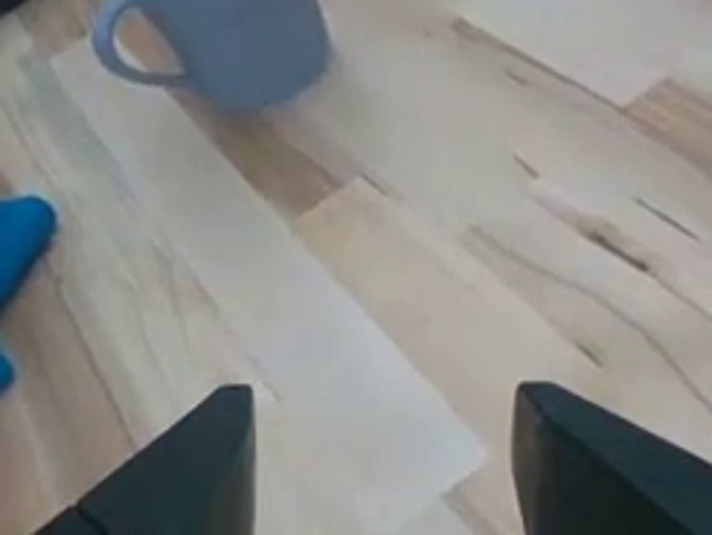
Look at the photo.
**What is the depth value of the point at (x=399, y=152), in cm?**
Its depth is about 40.9cm.

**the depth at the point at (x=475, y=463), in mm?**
Estimated at 296mm.

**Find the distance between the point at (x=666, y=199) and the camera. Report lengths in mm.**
The point at (x=666, y=199) sits about 342mm away.

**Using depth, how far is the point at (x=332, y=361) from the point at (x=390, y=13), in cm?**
Best guess: 21.9cm.

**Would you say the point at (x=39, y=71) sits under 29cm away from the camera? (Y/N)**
N

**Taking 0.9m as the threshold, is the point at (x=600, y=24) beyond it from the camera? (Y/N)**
N

